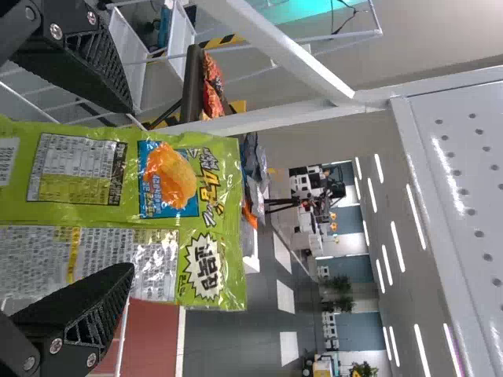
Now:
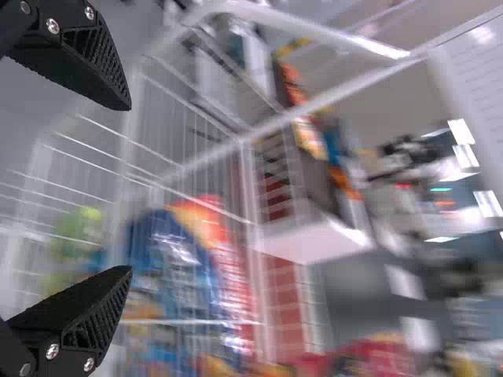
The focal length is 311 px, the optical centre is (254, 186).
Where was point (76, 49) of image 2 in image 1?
on the gripper
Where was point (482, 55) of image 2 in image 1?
out of view
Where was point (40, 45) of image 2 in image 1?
on the gripper
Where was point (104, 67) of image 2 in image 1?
on the gripper
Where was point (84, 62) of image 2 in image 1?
on the gripper
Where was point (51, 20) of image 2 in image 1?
on the gripper
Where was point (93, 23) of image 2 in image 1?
on the gripper
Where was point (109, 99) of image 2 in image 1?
on the gripper
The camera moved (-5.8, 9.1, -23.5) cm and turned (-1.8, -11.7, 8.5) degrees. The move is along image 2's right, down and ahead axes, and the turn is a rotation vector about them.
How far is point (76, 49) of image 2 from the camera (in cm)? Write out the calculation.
In image 1: it moves with the camera, so can't triangulate
Depth ≈ 11.1 cm
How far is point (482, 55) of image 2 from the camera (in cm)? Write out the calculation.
In image 1: out of view, so can't triangulate
Depth ≈ 41.3 cm
